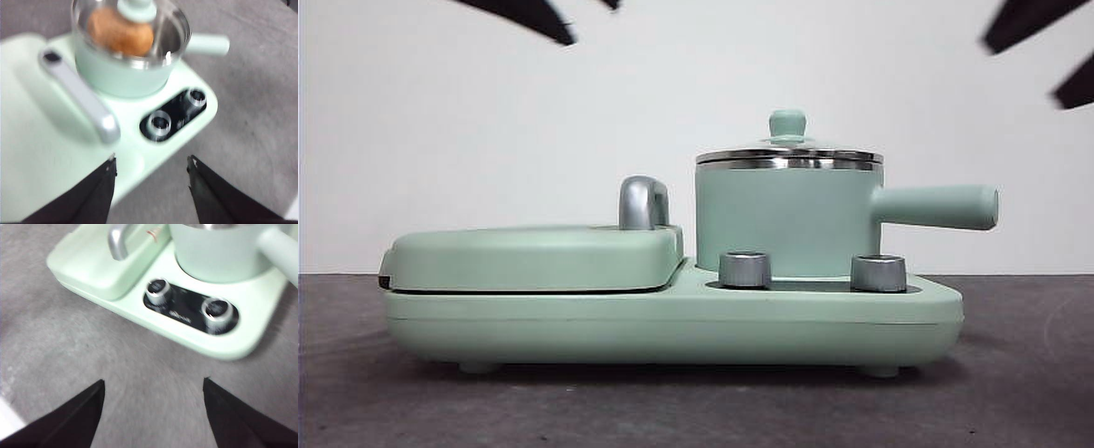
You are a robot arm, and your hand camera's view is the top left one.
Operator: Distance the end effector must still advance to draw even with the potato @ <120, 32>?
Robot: 0.190 meters
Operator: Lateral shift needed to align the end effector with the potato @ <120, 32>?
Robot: left: 0.043 meters
